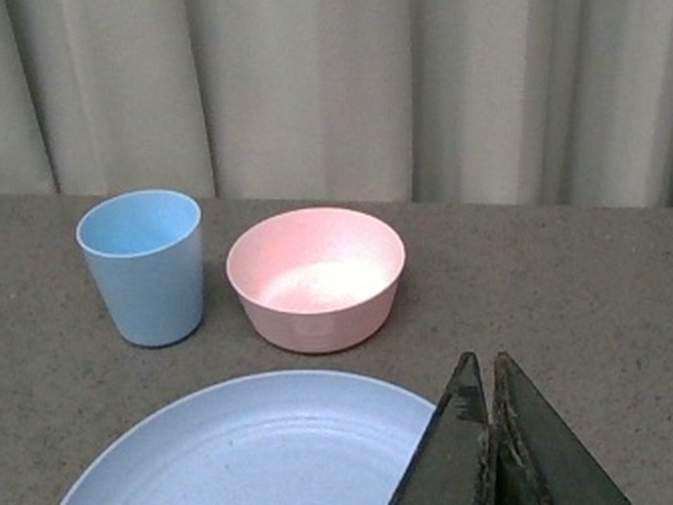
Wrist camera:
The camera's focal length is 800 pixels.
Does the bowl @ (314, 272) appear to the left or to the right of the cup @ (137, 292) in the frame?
right
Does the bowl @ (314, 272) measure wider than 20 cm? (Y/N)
N
